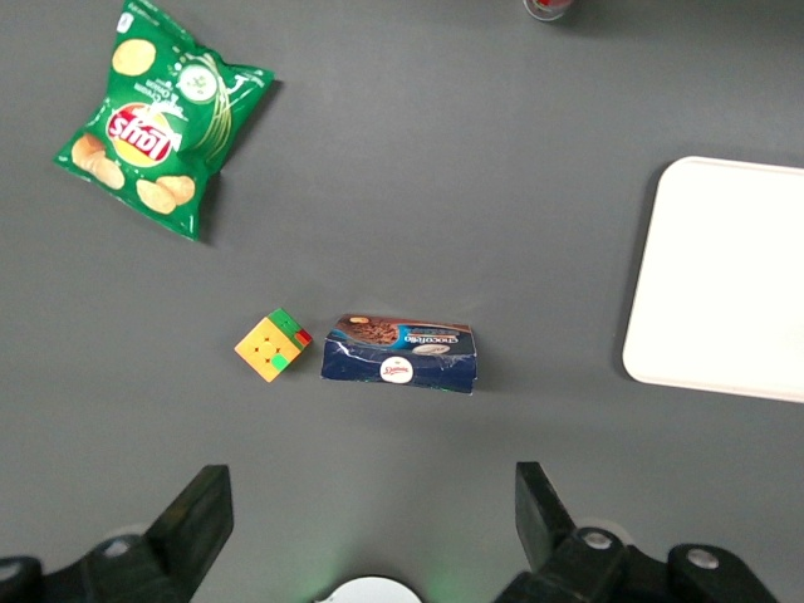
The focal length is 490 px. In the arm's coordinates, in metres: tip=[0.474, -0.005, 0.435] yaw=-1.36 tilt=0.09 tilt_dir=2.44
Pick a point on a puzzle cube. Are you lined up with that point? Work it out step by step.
Puzzle cube: at (273, 344)
Going straight down, the gripper lands at: (416, 278)
Gap right in the picture ≈ -0.157 m
Gap up in the picture ≈ -0.068 m
Picture right, in the arm's axes = (cos(yaw), sin(yaw)) = (cos(-1.36), sin(-1.36)) = (0.209, -0.978)
Picture up, in the arm's axes = (-sin(yaw), cos(yaw)) = (0.978, 0.209)
Move = gap right × picture right + gap up × picture up = -0.157 × (0.209, -0.978) + (-0.068) × (0.978, 0.209) = (-0.099, 0.139) m
Goal = tip + move = (0.474, -0.005) + (-0.099, 0.139) = (0.375, 0.134) m
Distance to move = √((-0.099)² + 0.139²) = 0.171 m
Lined up (within 0.02 m)? 0.171 ≥ 0.02, so no
